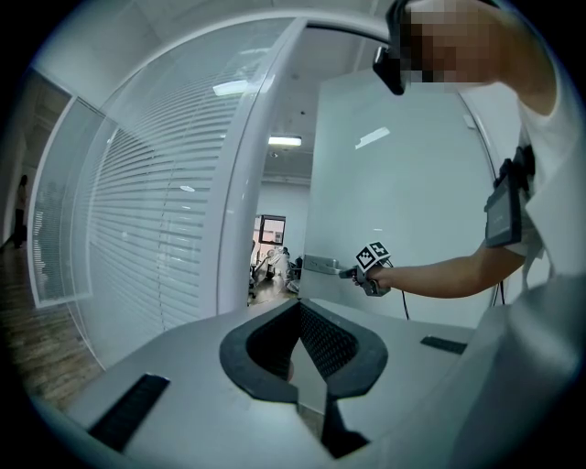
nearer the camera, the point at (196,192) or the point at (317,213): point at (196,192)
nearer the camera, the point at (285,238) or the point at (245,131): point at (245,131)
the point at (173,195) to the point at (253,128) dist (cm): 20
